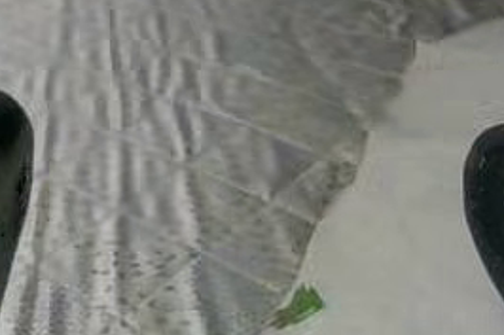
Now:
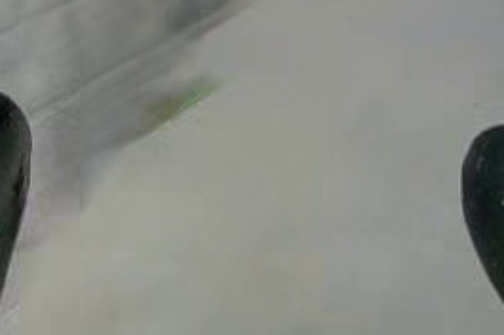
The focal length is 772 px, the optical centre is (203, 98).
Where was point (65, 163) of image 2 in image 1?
[209, 310]
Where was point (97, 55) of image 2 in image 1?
[221, 214]
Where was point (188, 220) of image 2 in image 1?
out of view
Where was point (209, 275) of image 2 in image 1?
out of view
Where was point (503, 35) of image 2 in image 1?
out of view
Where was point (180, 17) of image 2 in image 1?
[281, 176]
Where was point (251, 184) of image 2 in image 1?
out of view
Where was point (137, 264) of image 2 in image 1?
out of view
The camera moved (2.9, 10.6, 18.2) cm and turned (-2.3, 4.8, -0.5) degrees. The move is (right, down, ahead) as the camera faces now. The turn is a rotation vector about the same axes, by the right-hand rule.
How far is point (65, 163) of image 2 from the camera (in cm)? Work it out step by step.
Same point in image 1: (209, 310)
Lens distortion: small
Without the rotation = (209, 310) rotated by (2.3, -4.8, 0.5) degrees = (143, 277)
Shift in y = 277 - 163 = 114 px
Pixels from centre = 277 - 98 = 179 px
Depth = (focal length * move down - pixels from centre * move ahead) / shift = (772 * 10.6 - 179 * 18.2) / 114 = (8183.2 - 3257.8) / 114 = 4925.4 / 114 = 43.2 cm
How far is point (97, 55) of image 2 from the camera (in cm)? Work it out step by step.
Same point in image 1: (221, 214)
Lens distortion: small
Without the rotation = (221, 214) rotated by (2.3, -4.8, 0.5) degrees = (155, 182)
Shift in y = 182 - 55 = 127 px
Pixels from centre = 182 - 98 = 84 px
Depth = (focal length * move down - pixels from centre * move ahead) / shift = (772 * 10.6 - 84 * 18.2) / 127 = (8183.2 - 1528.8) / 127 = 6654.4 / 127 = 52.4 cm
